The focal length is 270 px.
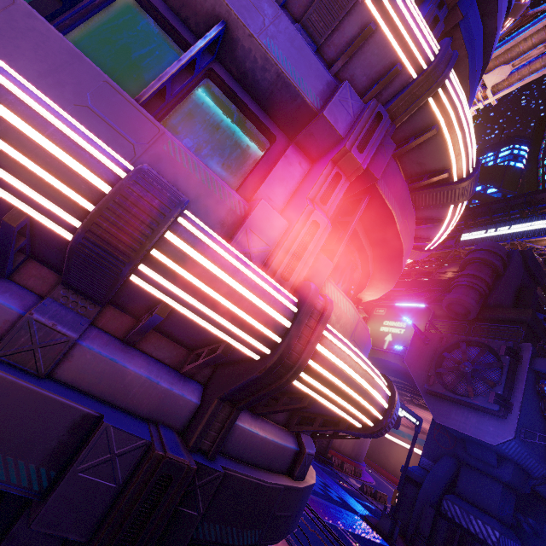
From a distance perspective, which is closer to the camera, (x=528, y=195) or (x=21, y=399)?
(x=21, y=399)

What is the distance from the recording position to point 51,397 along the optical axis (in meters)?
2.09

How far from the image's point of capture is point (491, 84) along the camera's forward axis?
50.8 feet

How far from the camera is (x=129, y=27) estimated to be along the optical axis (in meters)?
3.20

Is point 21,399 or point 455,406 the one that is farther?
point 455,406

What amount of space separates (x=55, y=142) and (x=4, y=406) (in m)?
1.89

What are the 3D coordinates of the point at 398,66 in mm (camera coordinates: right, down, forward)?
(1871, -3063, 4059)

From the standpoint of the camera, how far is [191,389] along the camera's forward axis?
294 cm

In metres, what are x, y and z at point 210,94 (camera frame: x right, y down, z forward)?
(-0.83, -2.38, 3.63)

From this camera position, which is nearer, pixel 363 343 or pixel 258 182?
pixel 258 182

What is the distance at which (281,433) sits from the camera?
361 cm

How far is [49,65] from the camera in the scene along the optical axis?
2.22m

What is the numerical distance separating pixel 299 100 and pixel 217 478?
4.34m

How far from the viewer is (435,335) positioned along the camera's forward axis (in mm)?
20719

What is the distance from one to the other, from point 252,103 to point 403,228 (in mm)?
3153

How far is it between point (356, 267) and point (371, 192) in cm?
162

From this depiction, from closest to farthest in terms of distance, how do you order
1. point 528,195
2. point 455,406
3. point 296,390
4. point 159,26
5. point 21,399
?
point 21,399
point 296,390
point 159,26
point 455,406
point 528,195

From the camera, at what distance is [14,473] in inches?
77.3

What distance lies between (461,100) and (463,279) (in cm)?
2430

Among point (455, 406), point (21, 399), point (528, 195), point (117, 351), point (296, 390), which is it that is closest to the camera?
point (21, 399)

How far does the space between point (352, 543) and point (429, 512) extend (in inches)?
272

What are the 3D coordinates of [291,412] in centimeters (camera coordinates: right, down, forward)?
(26, 195, 381)

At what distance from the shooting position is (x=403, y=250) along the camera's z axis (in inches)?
196
